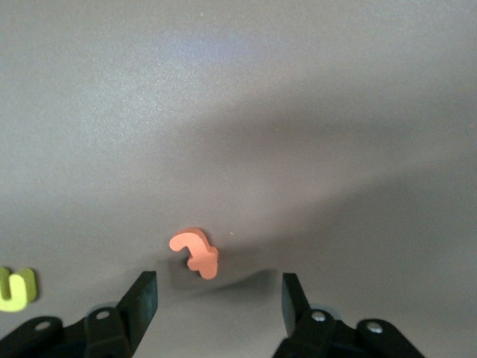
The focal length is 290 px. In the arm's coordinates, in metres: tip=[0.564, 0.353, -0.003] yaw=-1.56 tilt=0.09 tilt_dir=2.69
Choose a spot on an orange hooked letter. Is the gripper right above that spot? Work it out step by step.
Orange hooked letter: pixel (195, 253)
Where the gripper would land: (221, 283)
Gap right in the image ≈ -0.013 m
Gap up in the image ≈ 0.022 m
Image right, in the arm's axes = (cos(yaw), sin(yaw)) = (cos(-1.56), sin(-1.56)) = (0.011, -1.000)
Image up, in the arm's axes = (-sin(yaw), cos(yaw)) = (1.000, 0.011)
Move = gap right × image right + gap up × image up = -0.013 × (0.011, -1.000) + 0.022 × (1.000, 0.011) = (0.022, 0.013) m
Goal = tip + move = (0.564, 0.353) + (0.022, 0.013) = (0.586, 0.366) m
Length of the move = √(0.022² + 0.013²) = 0.026 m
Lined up (within 0.02 m)? 0.026 ≥ 0.02, so no
